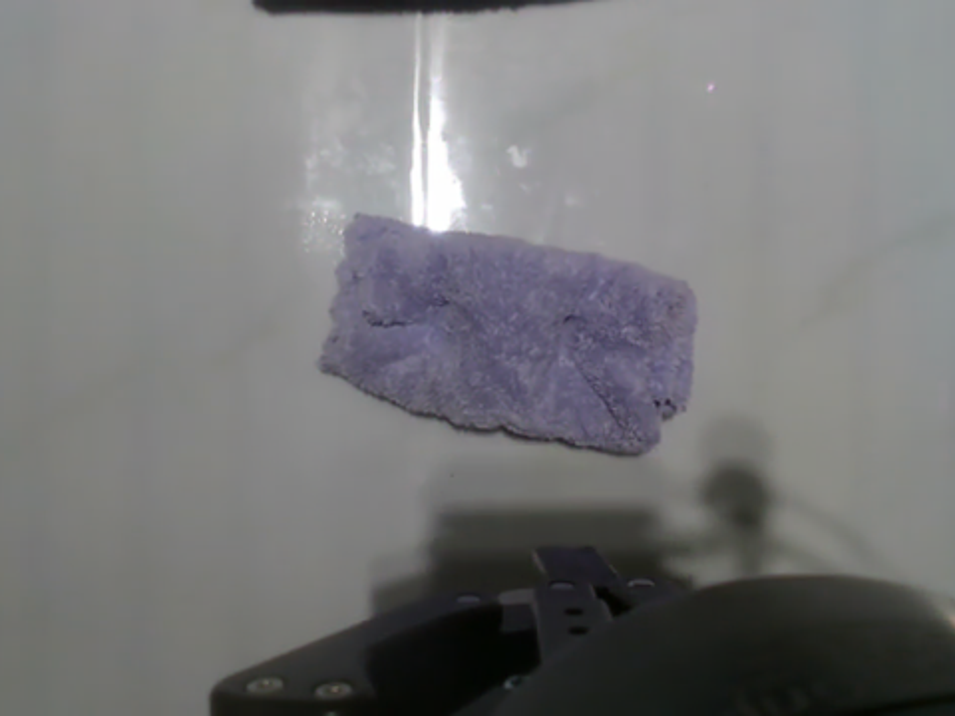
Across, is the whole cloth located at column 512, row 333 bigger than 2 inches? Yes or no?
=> yes
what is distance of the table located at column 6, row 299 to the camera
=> 15.9 inches
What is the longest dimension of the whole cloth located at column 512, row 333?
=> 6.1 inches
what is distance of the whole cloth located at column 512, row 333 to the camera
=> 14.0 inches
